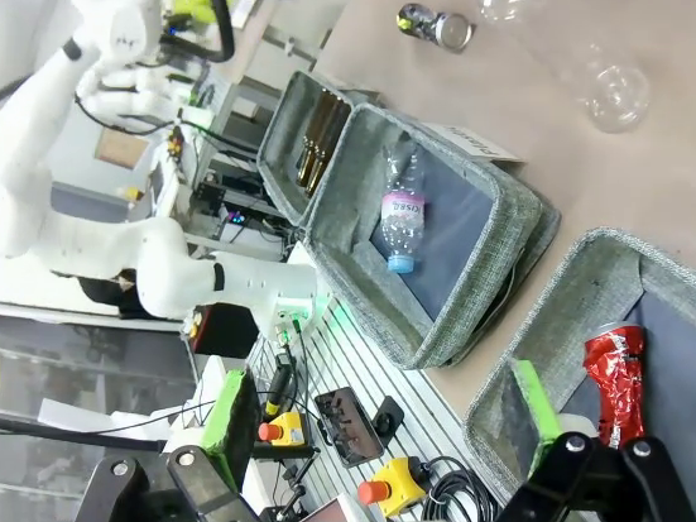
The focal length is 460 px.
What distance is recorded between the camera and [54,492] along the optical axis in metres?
2.362

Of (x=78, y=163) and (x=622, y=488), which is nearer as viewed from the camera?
(x=622, y=488)

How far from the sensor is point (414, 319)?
55.5 cm

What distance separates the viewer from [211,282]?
0.950m

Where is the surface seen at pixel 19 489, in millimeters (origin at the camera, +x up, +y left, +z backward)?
(-1500, 2182, -2197)

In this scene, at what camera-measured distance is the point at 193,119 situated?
212.0 cm

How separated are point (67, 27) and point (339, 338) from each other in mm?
4886

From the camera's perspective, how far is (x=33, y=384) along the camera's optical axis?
3234 mm

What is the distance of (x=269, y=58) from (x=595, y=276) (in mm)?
2300

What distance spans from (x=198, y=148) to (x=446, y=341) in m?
1.986

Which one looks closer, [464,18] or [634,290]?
[634,290]

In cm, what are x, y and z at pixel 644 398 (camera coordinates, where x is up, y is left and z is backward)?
(-11.6, -24.7, -31.5)

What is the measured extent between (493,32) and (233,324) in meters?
2.079

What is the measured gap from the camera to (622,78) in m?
0.336

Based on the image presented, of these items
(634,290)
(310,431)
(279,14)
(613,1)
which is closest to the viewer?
(634,290)

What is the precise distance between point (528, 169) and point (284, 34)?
207.8 cm

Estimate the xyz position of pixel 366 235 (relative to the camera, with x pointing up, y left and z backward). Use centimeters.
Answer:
(3.7, -2.8, -67.9)

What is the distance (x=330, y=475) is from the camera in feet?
2.825

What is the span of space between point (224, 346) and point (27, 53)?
3991 mm

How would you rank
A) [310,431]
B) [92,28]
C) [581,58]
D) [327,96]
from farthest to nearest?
[310,431], [327,96], [92,28], [581,58]

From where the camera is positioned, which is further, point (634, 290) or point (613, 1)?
point (613, 1)

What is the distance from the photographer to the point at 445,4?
0.642 meters

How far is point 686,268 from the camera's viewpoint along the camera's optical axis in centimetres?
24.4
